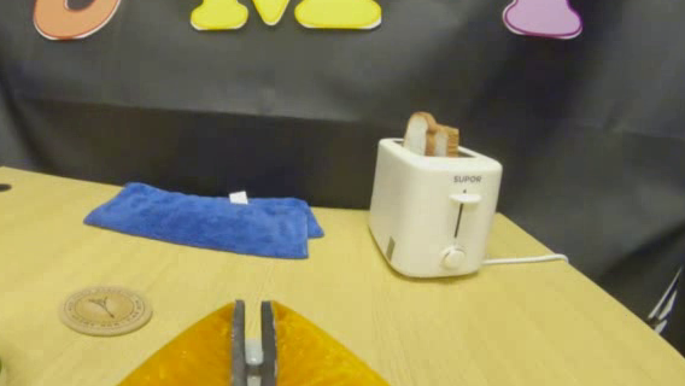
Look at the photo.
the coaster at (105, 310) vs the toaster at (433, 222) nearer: the coaster
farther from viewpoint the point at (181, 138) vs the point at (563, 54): the point at (181, 138)
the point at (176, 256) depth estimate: 0.475 m
